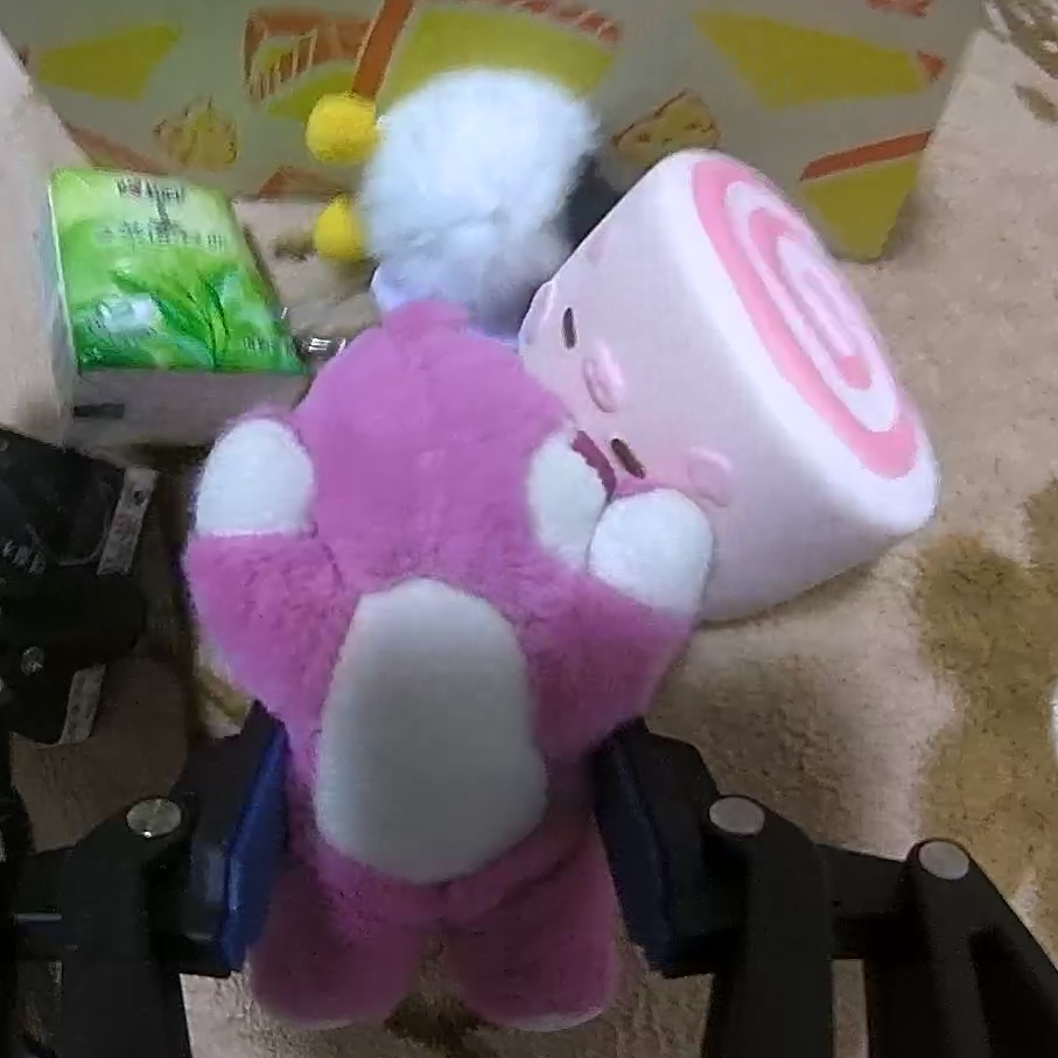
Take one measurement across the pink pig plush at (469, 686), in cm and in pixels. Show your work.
Real span ~ 6.1 cm
Edge pixels: (203, 625), (620, 721)
Span in the image = sqrt((620 - 203)**2 + (721 - 625)**2) = 428 px
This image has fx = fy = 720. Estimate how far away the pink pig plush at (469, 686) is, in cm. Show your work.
Distance from the camera = focal length * real span / span in the image = 720 * 6.1 / 428 = 10.3 cm
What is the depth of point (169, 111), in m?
0.167
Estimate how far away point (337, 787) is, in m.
0.089
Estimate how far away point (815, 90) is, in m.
0.119
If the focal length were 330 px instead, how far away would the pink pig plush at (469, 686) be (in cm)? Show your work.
Distance from the camera = focal length * real span / span in the image = 330 * 6.1 / 428 = 4.7 cm
